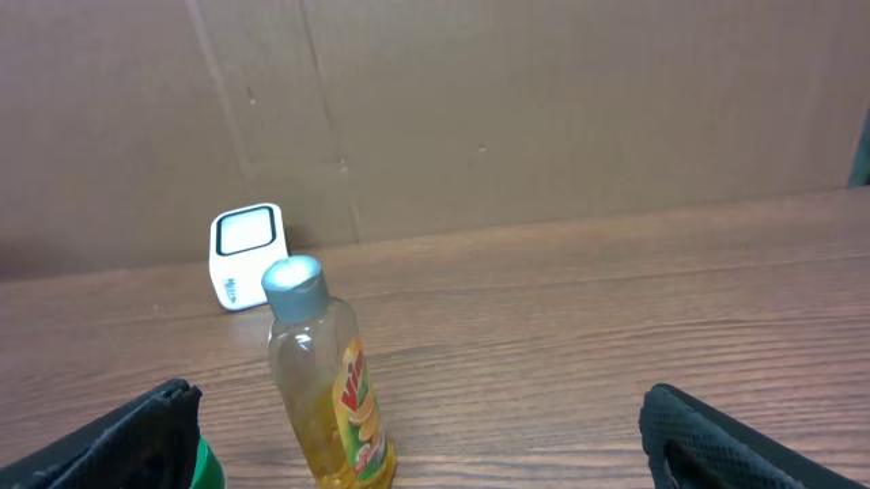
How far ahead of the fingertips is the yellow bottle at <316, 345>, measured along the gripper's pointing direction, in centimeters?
Something like 11.3 cm.
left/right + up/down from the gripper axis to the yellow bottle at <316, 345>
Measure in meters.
You'd move 0.060 m to the left and 0.072 m down.
